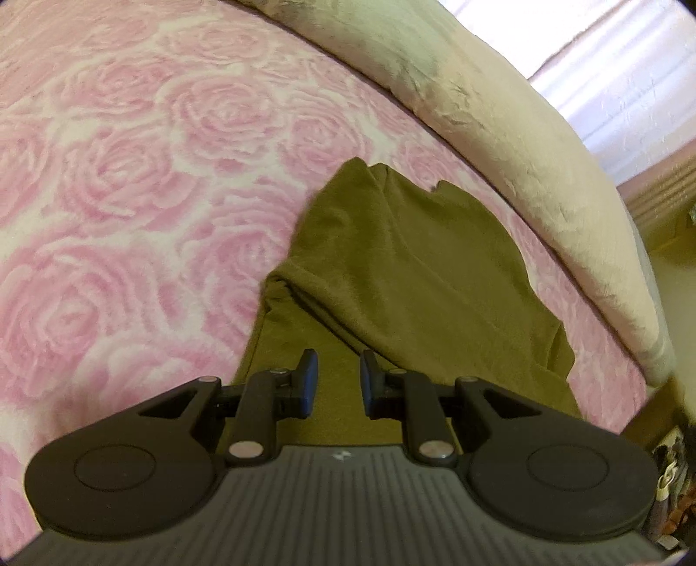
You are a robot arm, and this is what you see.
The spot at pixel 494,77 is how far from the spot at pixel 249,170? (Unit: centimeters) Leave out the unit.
50.6

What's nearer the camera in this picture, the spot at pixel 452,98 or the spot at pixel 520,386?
spot at pixel 520,386

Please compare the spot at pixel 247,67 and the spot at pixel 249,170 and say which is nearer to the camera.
spot at pixel 249,170

